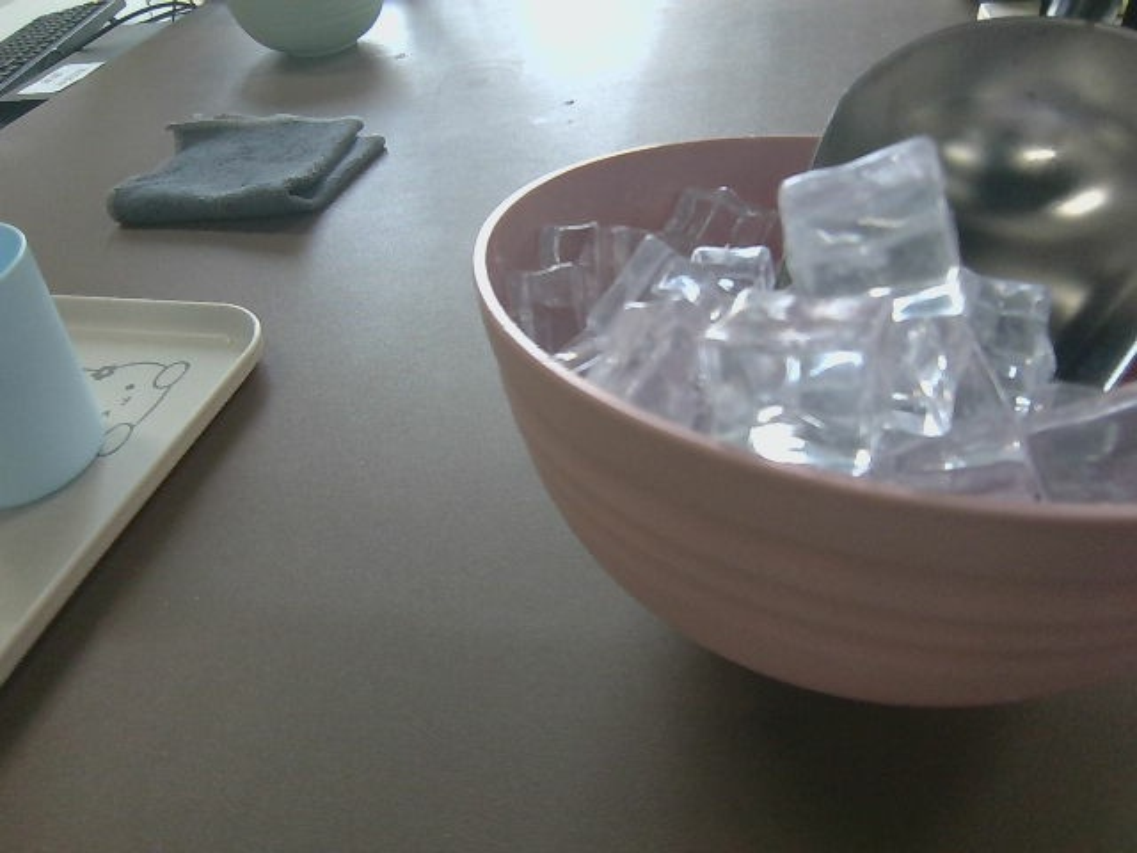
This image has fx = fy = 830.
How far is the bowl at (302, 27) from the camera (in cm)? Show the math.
Real size ≈ 9.7 cm
Edge pixels: (244, 28), (368, 28)
Apparent size = 368 − 244 = 124 px
Distance = focal length × real size / apparent size = 830 × 9.7 / 124 = 64.9 cm
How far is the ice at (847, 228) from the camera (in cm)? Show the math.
Real size ≈ 3.4 cm
Edge pixels: (786, 243), (947, 205)
Apparent size = √((947 − 786)² + (243 − 205)²) = 165 px
Distance = focal length × real size / apparent size = 830 × 3.4 / 165 = 17.1 cm
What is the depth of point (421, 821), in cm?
20.9
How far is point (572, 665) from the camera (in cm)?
23.8
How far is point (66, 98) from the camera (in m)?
0.666
